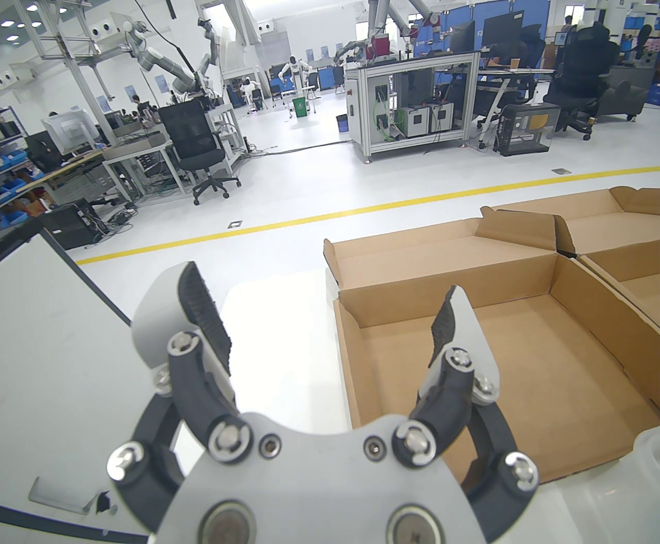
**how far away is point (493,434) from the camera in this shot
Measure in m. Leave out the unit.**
0.070

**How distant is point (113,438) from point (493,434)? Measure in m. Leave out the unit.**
0.618

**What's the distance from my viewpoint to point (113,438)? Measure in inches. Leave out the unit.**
16.8

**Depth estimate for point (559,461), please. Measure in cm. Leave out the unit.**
20.5

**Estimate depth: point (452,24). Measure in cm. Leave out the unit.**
261.7

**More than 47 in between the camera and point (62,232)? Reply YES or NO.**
YES

